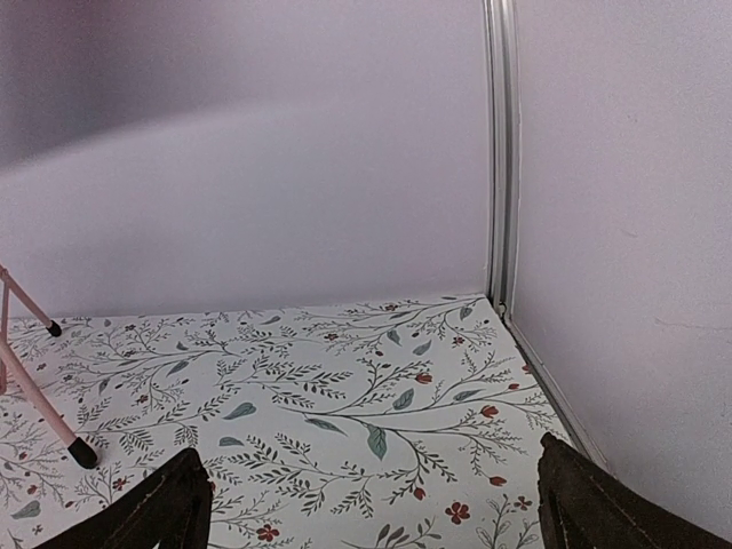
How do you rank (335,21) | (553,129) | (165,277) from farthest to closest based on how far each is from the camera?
(165,277)
(335,21)
(553,129)

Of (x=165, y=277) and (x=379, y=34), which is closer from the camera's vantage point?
(x=379, y=34)

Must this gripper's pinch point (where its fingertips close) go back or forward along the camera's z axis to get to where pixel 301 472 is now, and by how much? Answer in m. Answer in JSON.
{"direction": "forward", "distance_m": 0.169}

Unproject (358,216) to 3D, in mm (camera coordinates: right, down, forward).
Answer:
(-11, -70, 490)

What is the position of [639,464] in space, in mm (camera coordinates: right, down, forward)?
(212, 150, 226)

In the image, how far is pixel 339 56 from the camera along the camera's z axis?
1.360 feet

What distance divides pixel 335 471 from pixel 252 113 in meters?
0.399

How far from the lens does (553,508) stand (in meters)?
0.082

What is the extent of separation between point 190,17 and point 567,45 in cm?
43.0

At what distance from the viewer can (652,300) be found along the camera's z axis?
22.8 centimetres

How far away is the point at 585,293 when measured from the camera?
1.071 feet

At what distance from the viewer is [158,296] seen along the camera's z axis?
1.705 ft

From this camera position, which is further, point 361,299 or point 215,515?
point 361,299

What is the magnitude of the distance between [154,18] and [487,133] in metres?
0.456

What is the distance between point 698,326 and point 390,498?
9.16 inches

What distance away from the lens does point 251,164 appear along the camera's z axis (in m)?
0.458

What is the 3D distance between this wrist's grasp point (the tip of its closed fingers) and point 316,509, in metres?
0.181

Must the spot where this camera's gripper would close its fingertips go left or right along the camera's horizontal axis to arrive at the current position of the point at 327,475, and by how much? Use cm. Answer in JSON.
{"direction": "left", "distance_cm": 3.1}

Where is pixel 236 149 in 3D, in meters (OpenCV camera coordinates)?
(-0.163, -0.152, 0.450)

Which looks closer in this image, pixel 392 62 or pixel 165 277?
pixel 392 62

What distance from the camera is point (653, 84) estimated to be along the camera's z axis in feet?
0.633

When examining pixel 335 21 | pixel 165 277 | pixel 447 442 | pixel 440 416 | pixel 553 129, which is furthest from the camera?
pixel 165 277

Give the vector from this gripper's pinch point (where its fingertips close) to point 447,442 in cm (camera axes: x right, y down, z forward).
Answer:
(6.2, 8.1, 18.9)

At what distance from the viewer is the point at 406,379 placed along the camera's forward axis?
35.9 cm

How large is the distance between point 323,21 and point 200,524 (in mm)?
482

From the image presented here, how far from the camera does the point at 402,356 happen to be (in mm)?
395

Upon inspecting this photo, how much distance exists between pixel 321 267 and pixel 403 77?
0.263 meters
